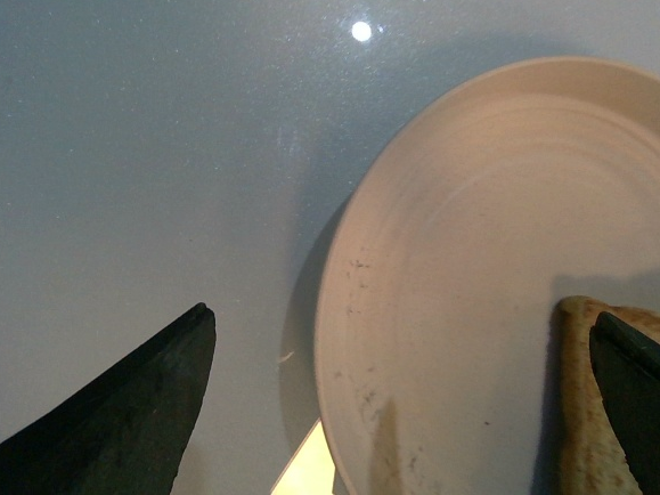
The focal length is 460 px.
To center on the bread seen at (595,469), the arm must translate right.
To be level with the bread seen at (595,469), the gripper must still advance 2.5 cm.
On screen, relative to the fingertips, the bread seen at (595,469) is lower.
